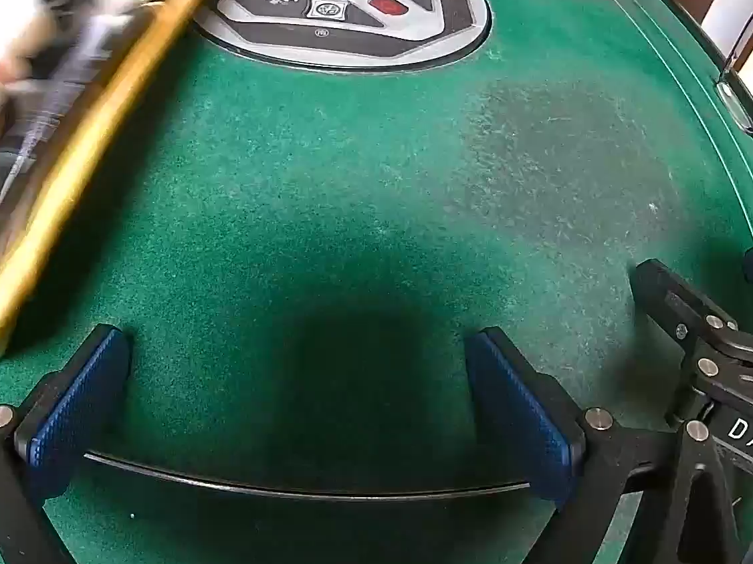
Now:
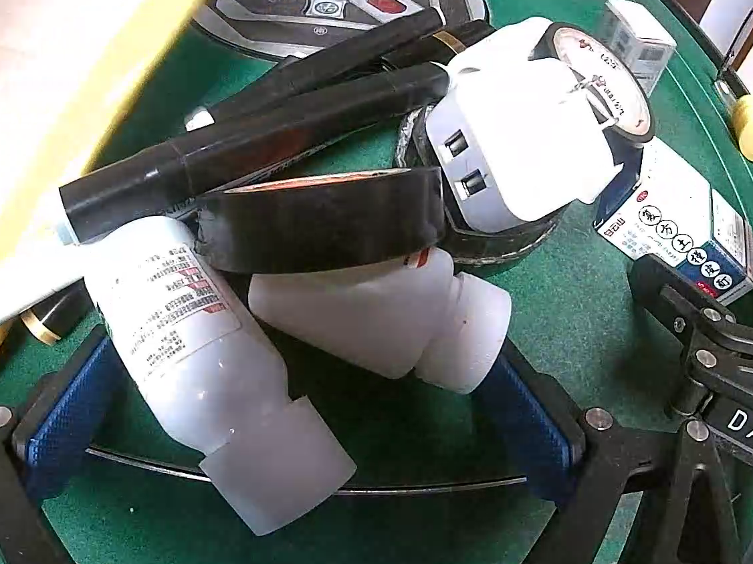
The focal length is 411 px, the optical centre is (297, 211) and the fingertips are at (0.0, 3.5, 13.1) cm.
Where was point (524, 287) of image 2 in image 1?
[526, 293]
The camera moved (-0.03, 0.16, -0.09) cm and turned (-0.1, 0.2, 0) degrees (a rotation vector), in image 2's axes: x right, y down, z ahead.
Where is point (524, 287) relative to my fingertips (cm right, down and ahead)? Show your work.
Same point in image 1: (526, 293)
Lens distortion: too large to triangulate
Depth by eye ≈ 12.0 cm
Right of the camera ≈ 7.5 cm
Down from the camera ≈ 2.5 cm
From the fingertips = (right, down, depth) - fingertips = (7.5, 2.5, 12.0) - (0.0, 3.5, 13.1) = (7.5, -1.0, -1.1) cm
Between the fingers? no
